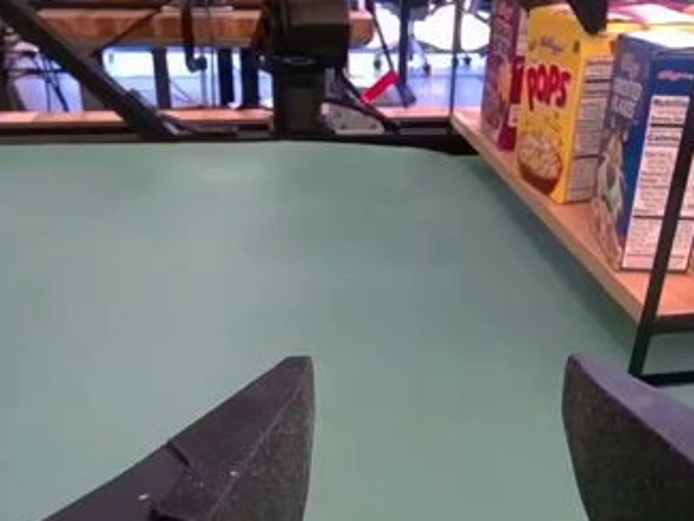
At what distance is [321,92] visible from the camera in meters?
0.704

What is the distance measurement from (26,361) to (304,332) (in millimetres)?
154

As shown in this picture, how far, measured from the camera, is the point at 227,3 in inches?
56.34

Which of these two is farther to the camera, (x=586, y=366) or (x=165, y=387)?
(x=165, y=387)

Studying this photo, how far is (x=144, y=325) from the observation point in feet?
1.411

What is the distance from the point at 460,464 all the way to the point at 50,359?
23.4cm

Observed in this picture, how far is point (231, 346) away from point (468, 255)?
0.197 m

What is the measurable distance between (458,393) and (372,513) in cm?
9.5

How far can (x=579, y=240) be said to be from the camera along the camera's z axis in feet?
1.427

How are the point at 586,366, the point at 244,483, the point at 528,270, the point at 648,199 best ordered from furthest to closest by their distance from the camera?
the point at 528,270 > the point at 648,199 > the point at 586,366 > the point at 244,483

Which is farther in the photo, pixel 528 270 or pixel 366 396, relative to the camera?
pixel 528 270

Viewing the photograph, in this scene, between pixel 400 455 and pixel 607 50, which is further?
pixel 607 50

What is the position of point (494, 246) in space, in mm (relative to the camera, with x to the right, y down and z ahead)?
(113, -10, 532)

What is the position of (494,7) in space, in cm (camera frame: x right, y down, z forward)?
(12.2, -20.8, 57.5)

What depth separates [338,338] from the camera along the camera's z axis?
415 millimetres

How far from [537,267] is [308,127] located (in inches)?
12.38

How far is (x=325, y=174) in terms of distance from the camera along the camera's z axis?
0.681 metres

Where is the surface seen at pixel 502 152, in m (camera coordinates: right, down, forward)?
(0.132, -0.090, 0.588)

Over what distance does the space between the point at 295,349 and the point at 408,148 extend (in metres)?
0.398

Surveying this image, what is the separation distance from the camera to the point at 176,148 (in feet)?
2.462

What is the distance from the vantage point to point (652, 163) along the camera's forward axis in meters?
0.355

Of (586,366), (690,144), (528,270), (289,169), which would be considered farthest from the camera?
(289,169)

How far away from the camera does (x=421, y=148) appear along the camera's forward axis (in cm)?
74.9
